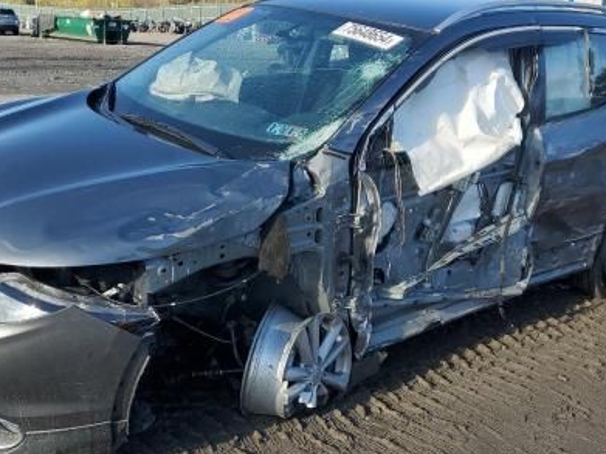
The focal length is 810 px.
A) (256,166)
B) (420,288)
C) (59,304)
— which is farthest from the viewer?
(420,288)

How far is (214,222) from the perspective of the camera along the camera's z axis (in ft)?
9.55

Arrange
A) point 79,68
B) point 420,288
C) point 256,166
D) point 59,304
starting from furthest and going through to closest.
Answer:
1. point 79,68
2. point 420,288
3. point 256,166
4. point 59,304

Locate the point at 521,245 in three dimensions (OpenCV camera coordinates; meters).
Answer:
(1.17, 0.10, 4.39)

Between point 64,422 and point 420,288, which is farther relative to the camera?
point 420,288

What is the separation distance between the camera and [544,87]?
439cm

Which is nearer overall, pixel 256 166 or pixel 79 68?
pixel 256 166

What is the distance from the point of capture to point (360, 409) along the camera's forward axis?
373 centimetres

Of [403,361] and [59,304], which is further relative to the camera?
[403,361]

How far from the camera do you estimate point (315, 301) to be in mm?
3340

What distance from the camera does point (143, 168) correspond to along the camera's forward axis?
308 centimetres

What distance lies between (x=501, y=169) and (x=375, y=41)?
94cm

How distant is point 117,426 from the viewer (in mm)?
2862

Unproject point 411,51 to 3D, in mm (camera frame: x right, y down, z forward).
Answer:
(491, -795, 3725)

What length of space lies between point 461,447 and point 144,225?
5.71ft

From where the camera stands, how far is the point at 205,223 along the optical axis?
2.88 metres

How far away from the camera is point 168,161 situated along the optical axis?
3.16 m

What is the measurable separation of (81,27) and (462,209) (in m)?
39.8

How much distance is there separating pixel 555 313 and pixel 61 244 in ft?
11.5

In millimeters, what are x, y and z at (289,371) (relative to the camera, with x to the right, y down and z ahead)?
(-57, 590, 3275)

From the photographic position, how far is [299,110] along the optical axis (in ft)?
12.0

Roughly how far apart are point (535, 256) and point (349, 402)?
4.88ft

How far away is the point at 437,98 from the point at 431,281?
0.87 m
